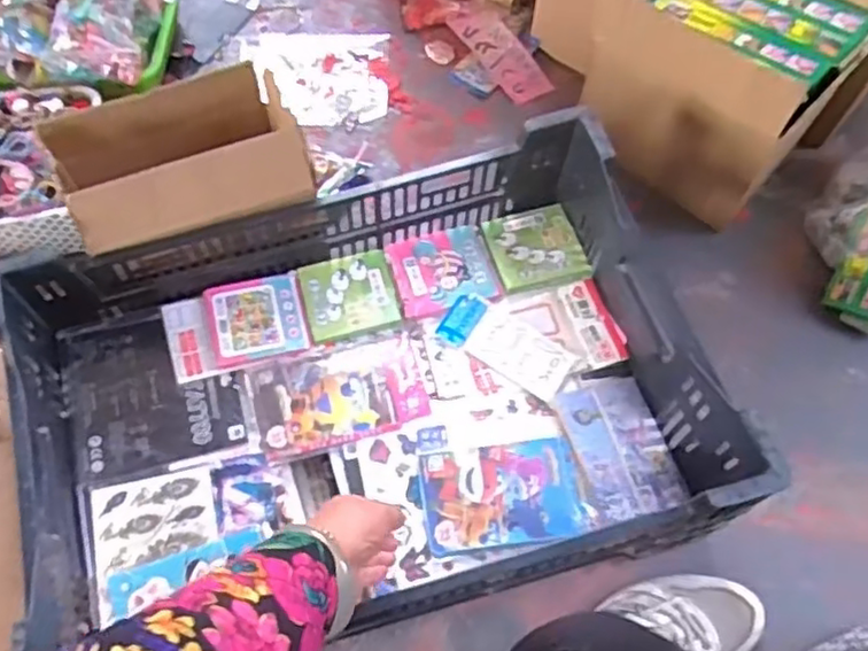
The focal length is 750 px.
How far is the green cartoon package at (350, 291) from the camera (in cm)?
79.3
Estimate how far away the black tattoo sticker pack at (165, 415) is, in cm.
76.1
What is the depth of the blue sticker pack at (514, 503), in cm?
69.9
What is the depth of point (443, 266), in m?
0.789
